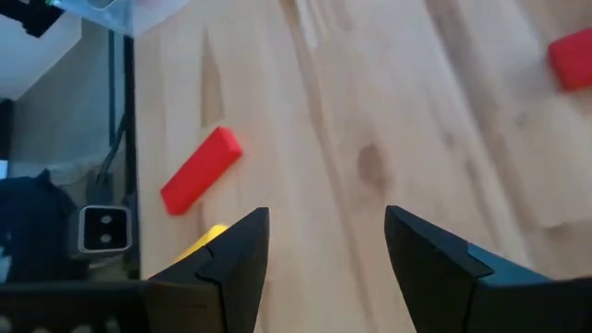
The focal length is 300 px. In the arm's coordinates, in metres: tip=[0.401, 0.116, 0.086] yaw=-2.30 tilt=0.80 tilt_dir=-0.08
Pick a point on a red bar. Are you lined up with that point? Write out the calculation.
Red bar: at (218, 152)
Going straight down, the gripper lands at: (398, 228)
Gap right in the image: about -0.137 m
Gap up in the image: about 0.064 m
Image right, in the arm's axes = (cos(yaw), sin(yaw)) = (cos(-2.30), sin(-2.30)) = (-0.666, -0.746)
Image up, in the arm's axes = (-sin(yaw), cos(yaw)) = (0.746, -0.666)
Move = gap right * image right + gap up * image up = -0.137 * (-0.666, -0.746) + 0.064 * (0.746, -0.666) = (0.139, 0.060) m
Target = tip + move = (0.401, 0.116) + (0.139, 0.060) = (0.540, 0.176) m
Length of the move = sqrt(0.139^2 + 0.060^2) = 0.151 m
Lined up (within 0.02 m)? 0.151 >= 0.02, so no
